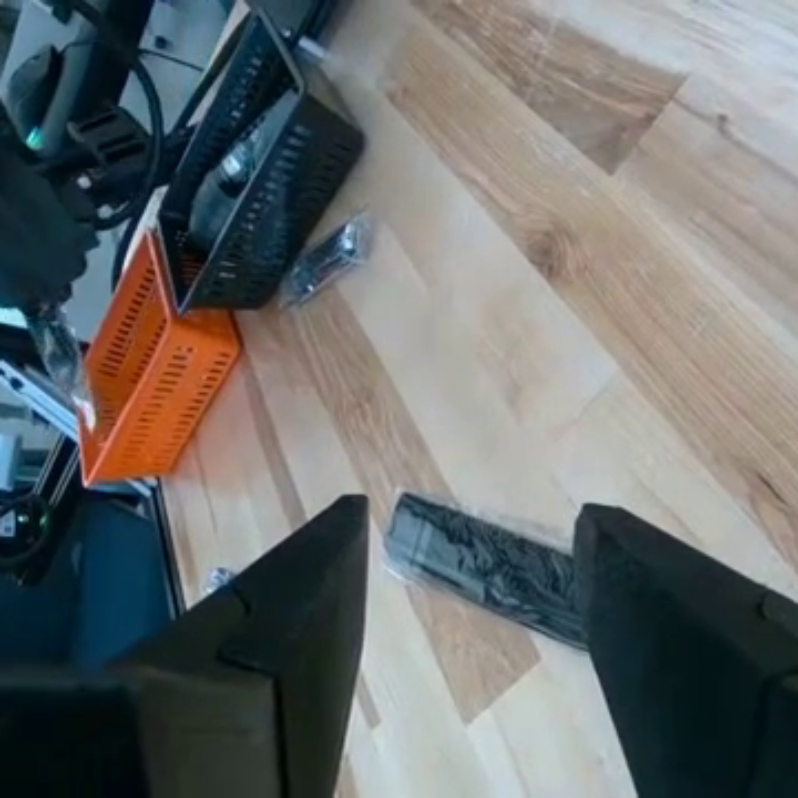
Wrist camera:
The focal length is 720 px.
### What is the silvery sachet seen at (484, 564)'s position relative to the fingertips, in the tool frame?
1.8 centimetres right, 9.8 centimetres down and 13.9 centimetres forward to reach the silvery sachet seen at (484, 564).

